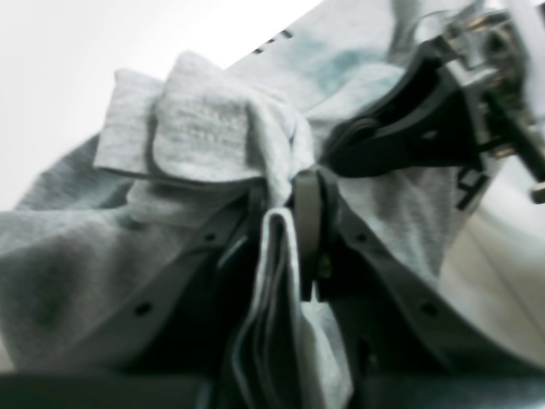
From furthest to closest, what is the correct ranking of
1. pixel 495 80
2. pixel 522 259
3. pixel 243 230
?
1. pixel 522 259
2. pixel 495 80
3. pixel 243 230

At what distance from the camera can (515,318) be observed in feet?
0.647

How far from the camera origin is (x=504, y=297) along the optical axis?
7.88 inches

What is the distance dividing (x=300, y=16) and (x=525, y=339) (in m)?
0.284

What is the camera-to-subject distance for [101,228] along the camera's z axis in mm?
158

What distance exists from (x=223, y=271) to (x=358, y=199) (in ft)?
0.429

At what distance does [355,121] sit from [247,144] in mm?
94

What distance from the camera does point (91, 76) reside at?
22.1 cm

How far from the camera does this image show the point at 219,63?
22.6 cm

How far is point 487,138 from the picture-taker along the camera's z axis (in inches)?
5.82

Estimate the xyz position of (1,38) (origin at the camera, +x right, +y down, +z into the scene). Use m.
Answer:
(-0.193, -0.118, 0.229)

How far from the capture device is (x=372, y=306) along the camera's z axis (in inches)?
2.74

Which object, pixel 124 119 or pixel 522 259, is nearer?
pixel 124 119

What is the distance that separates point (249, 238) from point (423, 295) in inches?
1.87

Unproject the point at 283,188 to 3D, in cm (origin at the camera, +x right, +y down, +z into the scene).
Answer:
(0.4, -0.5, 10.3)

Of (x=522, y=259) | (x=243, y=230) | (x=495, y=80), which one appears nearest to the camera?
(x=243, y=230)

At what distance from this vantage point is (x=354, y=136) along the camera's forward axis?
0.179 m

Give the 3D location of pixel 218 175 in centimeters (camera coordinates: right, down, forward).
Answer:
(-1.9, -1.1, 11.4)

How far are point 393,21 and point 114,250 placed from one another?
25.5 cm

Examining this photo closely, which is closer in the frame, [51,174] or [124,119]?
[124,119]

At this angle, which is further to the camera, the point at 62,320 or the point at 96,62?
the point at 96,62

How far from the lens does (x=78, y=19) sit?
9.25 inches

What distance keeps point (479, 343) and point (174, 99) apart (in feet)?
0.373
